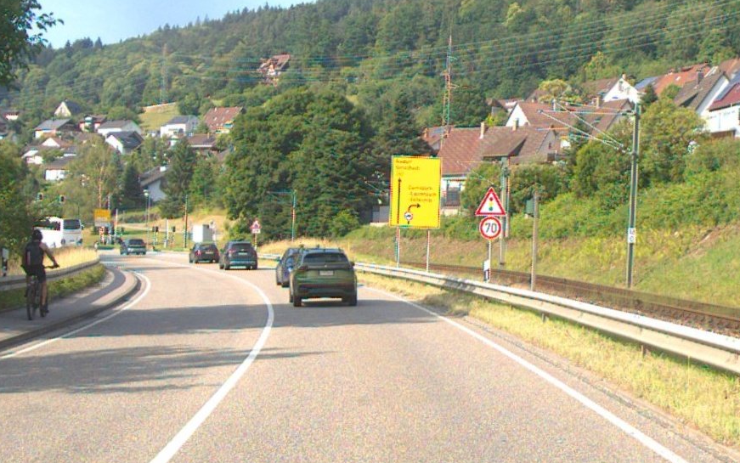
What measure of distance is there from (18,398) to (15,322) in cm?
1213

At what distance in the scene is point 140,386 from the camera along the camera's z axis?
48.9ft

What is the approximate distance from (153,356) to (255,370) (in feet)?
9.82

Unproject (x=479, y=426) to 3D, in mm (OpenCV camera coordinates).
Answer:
(921, 1550, 11423)

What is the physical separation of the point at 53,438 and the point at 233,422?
159cm

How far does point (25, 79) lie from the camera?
30.1 metres

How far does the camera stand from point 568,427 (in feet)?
36.5

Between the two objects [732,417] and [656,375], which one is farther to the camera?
[656,375]

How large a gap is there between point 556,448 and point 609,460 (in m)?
0.65

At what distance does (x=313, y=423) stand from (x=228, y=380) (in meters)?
3.87

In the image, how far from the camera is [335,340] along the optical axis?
71.1ft

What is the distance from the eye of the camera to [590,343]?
17.8 meters

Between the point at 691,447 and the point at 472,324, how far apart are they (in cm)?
1486

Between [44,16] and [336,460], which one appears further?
[44,16]

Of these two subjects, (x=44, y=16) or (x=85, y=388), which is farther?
(x=44, y=16)

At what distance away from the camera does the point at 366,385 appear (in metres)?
14.7

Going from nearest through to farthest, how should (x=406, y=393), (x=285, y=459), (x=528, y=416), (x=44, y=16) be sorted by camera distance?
(x=285, y=459) < (x=528, y=416) < (x=406, y=393) < (x=44, y=16)

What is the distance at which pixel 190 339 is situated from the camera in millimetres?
22352

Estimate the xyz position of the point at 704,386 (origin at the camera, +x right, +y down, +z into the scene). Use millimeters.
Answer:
(3080, 1360, 12521)

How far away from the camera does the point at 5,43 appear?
29550mm

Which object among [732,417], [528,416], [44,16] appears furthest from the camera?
[44,16]

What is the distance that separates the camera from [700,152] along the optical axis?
260 ft

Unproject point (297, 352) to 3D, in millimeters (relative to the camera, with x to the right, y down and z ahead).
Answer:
(-1012, 1615, 19188)
